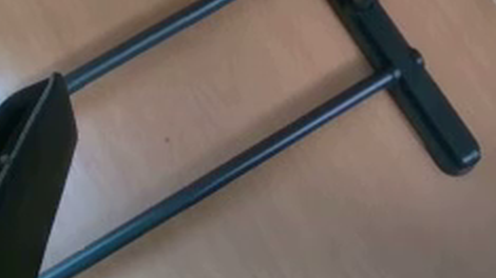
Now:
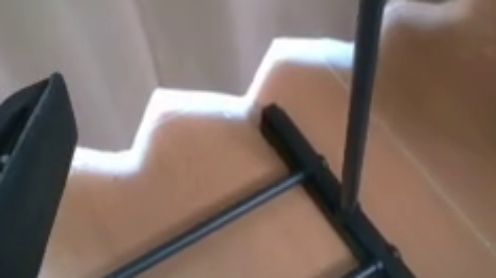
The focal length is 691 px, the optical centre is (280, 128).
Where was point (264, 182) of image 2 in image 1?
out of view
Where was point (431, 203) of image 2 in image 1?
out of view
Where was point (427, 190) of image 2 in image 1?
out of view
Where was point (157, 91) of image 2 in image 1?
out of view
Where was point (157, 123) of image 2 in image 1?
out of view
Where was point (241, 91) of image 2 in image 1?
out of view
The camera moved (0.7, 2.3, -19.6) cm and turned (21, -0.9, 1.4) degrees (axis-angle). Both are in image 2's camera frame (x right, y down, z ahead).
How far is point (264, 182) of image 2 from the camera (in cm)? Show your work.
Match in image 1: out of view, so can't triangulate
Depth by eye ≈ 96.9 cm
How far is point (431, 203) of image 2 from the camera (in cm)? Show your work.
Match in image 1: out of view, so can't triangulate
Depth by eye ≈ 95.0 cm
